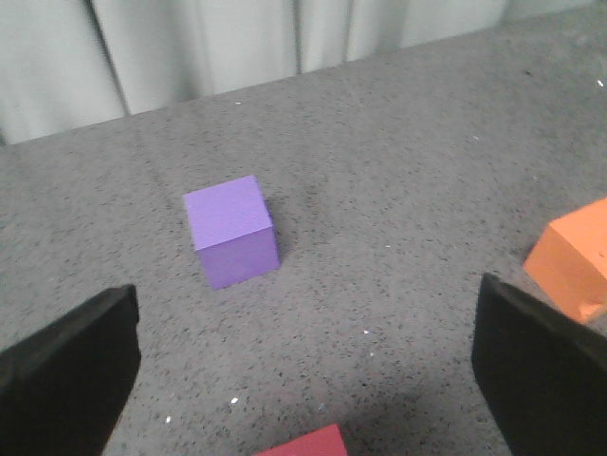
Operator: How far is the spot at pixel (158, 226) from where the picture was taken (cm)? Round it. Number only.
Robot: 44
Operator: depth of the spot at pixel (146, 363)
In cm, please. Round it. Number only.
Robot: 36
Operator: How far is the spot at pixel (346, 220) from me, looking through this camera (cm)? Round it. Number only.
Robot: 43
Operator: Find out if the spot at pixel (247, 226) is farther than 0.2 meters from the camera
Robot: Yes
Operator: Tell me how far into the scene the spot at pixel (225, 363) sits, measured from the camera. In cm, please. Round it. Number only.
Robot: 35
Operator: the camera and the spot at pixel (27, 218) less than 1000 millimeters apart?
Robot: Yes
